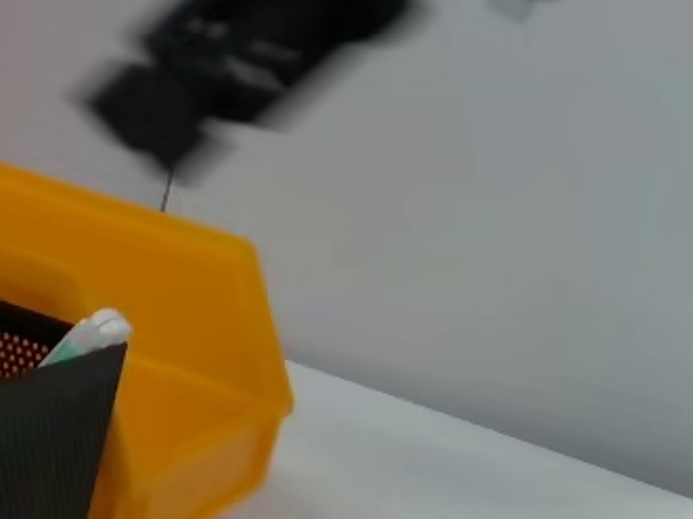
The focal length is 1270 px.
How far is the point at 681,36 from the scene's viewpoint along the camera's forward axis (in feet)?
2.497

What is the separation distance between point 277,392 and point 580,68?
1.171ft

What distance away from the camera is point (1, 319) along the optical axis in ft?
1.264

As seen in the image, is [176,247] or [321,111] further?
[321,111]

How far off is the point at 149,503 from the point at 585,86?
1.529 ft

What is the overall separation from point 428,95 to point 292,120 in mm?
94

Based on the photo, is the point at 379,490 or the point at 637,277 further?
the point at 637,277

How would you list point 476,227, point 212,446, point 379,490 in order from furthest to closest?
point 476,227 → point 379,490 → point 212,446

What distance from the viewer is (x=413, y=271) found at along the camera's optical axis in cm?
82.8

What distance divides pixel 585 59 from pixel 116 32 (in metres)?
0.286

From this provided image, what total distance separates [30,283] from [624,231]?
0.467m

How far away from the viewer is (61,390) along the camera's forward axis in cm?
33.8

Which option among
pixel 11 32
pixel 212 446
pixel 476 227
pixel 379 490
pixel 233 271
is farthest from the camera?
pixel 476 227

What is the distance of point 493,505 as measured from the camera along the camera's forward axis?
65.0cm

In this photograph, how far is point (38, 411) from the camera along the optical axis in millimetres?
330

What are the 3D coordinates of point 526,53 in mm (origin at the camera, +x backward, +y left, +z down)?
(-792, -112, -129)

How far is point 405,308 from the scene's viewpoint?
0.832m

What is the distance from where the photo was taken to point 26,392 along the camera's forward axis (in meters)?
0.322

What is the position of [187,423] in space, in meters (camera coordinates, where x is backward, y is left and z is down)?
(-0.520, 0.064, 0.067)

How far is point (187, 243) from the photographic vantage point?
520 mm

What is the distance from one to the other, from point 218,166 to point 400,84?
0.456ft

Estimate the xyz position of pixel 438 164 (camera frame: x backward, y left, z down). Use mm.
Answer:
(-817, -59, -61)

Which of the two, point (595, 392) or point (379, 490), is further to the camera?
point (595, 392)
